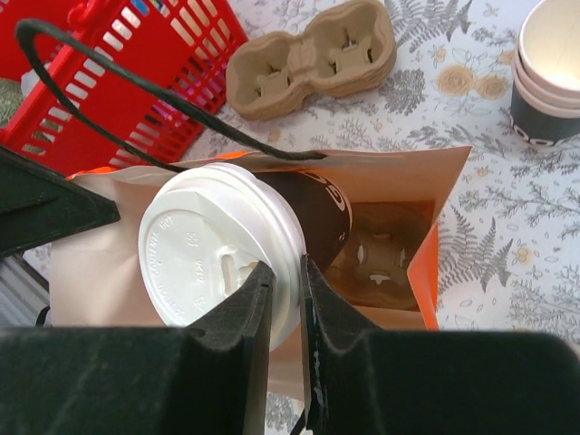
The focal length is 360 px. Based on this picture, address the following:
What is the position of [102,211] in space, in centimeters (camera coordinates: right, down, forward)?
(-11.5, -0.6, 21.7)

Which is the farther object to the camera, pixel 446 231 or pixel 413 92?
pixel 413 92

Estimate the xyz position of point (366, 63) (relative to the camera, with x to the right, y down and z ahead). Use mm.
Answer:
(94, -194, 437)

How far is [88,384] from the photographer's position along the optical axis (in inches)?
1.21

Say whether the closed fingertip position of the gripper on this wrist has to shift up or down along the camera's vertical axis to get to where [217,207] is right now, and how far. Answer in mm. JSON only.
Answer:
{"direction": "up", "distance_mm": 25}

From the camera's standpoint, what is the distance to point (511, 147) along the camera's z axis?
379mm

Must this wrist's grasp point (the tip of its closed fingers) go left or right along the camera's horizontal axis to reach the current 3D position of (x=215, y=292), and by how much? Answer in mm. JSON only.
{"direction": "left", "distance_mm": 32}

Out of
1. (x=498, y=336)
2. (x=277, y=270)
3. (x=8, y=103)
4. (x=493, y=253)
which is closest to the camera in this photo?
(x=498, y=336)

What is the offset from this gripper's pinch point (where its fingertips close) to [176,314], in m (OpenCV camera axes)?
(-0.053, 0.025, 0.020)

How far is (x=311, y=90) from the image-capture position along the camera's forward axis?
1.442 feet

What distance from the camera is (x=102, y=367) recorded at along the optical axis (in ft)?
0.104

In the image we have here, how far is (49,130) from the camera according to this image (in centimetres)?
38.0

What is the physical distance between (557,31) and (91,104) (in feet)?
1.436

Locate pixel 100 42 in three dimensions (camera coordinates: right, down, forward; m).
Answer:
(-0.188, -0.178, 0.349)

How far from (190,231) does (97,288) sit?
11.5 centimetres

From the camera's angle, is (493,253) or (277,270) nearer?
(277,270)

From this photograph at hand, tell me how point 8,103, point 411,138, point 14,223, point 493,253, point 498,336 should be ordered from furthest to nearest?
point 8,103
point 411,138
point 493,253
point 14,223
point 498,336

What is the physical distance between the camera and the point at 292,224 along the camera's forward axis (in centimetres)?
14.2

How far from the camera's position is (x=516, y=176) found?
0.372 m

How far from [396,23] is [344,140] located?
0.170m

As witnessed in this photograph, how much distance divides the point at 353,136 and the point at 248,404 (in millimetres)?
425

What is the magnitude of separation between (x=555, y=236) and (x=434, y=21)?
294 mm

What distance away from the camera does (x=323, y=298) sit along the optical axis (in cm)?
9.9

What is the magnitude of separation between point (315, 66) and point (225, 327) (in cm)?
40.9

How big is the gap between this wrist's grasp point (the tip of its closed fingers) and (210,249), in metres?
0.034

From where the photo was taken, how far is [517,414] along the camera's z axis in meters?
0.029

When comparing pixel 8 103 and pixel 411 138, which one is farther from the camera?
pixel 8 103
